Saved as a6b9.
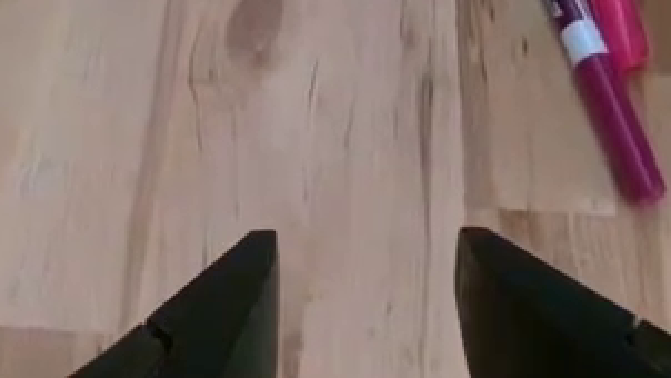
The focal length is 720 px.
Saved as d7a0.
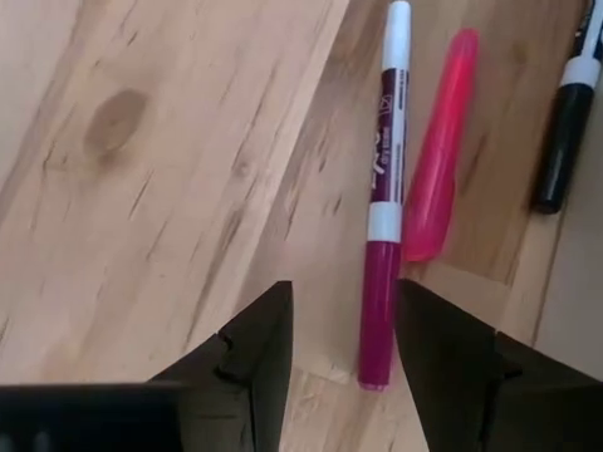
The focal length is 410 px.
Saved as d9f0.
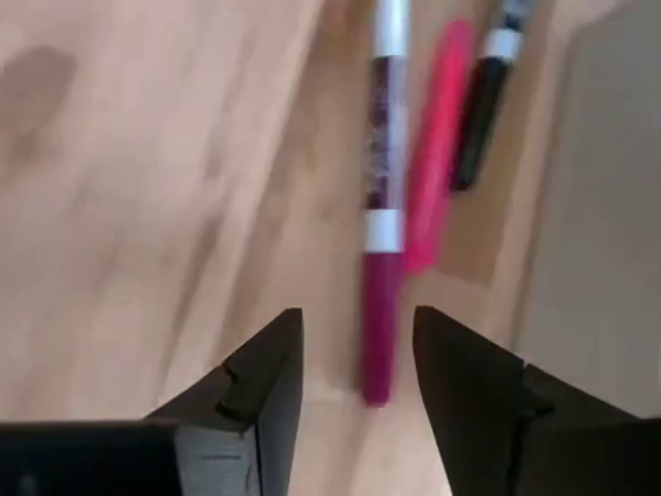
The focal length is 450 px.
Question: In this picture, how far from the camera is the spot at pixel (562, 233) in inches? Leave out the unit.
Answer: 6.4

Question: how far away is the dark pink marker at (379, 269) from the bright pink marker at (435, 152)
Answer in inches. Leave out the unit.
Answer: 1.7

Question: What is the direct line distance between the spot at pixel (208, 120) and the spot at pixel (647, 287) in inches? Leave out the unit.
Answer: 5.2

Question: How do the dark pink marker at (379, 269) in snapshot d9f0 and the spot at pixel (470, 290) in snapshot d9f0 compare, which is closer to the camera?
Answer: dark pink marker at (379, 269) in snapshot d9f0

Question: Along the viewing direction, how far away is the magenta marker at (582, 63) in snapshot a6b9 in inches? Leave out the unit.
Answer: 8.7

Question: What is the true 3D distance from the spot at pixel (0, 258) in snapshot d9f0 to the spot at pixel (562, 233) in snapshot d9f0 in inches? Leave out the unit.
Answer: 6.9

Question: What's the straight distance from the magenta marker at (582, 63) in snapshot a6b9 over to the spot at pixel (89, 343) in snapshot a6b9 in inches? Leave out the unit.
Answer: 6.4

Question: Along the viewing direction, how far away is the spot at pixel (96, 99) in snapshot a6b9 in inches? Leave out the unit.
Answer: 8.5

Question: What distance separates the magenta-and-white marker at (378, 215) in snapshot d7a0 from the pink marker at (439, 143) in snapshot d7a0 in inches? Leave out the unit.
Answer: 1.3

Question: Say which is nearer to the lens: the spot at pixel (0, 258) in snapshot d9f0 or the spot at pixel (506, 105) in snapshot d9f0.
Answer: spot at pixel (0, 258) in snapshot d9f0

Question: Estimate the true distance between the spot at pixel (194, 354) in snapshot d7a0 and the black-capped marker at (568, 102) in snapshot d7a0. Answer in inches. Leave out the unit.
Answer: 5.8

